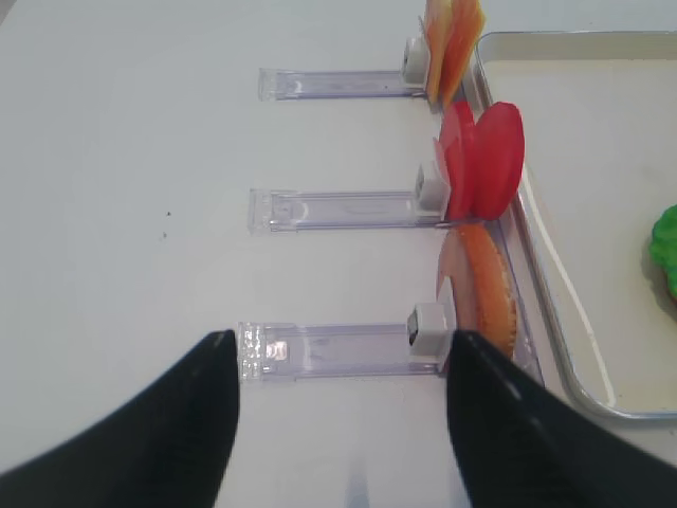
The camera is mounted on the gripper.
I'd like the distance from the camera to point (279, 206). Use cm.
36.2 cm
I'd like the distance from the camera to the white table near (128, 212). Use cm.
36.5 cm
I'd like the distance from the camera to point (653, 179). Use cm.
35.2 cm
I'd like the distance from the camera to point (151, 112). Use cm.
41.8 cm
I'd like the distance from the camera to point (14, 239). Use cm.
35.7 cm
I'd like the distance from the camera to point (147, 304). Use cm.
32.7 cm
